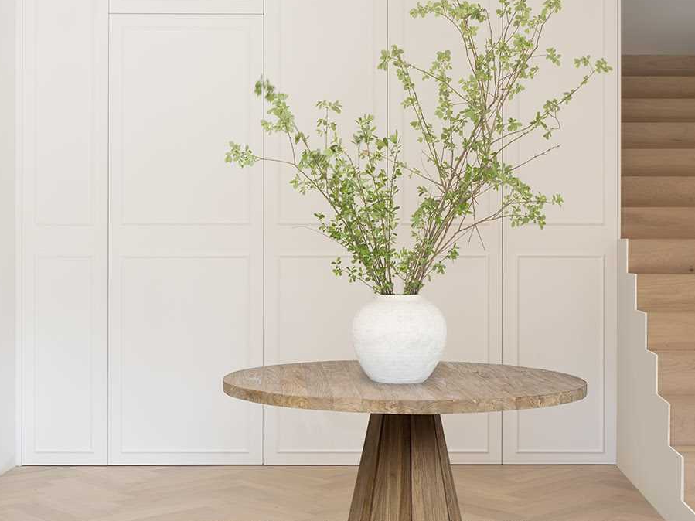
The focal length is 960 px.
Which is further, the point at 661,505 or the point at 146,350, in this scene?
the point at 146,350

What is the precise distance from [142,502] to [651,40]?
5.22 metres

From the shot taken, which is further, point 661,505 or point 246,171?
point 246,171

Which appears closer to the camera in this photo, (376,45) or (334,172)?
(334,172)

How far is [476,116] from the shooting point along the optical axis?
8.81ft

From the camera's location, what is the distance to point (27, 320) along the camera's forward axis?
16.9 feet

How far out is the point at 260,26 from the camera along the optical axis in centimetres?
507

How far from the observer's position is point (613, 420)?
4.89 metres

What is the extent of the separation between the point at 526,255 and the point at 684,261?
0.81m

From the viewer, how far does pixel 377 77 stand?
5021 millimetres

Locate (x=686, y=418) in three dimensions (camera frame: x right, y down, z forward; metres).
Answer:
(1.41, 0.66, 3.87)

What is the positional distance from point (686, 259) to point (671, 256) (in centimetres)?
8

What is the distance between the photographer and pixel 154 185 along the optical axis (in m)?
5.11

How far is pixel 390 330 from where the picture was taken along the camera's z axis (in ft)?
8.63

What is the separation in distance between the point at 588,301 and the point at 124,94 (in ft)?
8.70

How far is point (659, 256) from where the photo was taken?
475cm

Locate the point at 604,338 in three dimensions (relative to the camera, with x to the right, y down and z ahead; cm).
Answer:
(135, 41, 490)

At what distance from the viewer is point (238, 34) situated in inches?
200

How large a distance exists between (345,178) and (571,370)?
2.67 metres

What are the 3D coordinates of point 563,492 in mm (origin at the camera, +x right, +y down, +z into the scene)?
(1004, 1082, 4369)

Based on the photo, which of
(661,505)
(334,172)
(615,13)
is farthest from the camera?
(615,13)

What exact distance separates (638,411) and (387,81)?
6.89 ft

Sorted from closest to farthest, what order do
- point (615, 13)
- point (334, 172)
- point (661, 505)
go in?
1. point (334, 172)
2. point (661, 505)
3. point (615, 13)
